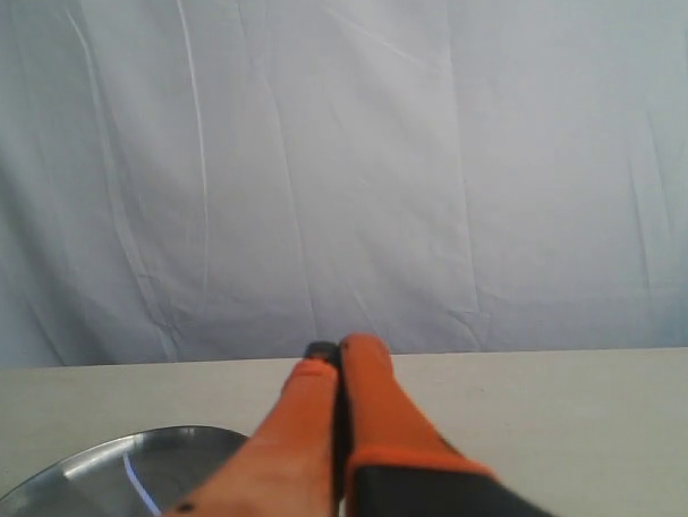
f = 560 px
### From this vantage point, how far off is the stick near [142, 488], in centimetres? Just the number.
51.7

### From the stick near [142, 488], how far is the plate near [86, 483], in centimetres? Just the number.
5.7

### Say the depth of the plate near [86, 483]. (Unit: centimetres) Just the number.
52.9

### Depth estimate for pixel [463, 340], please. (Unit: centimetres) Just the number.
85.6

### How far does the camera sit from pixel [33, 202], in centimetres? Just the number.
95.9

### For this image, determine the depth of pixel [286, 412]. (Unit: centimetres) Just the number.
8.8

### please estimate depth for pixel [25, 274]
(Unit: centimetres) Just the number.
100.8

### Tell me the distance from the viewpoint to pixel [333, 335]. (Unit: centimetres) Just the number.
89.9

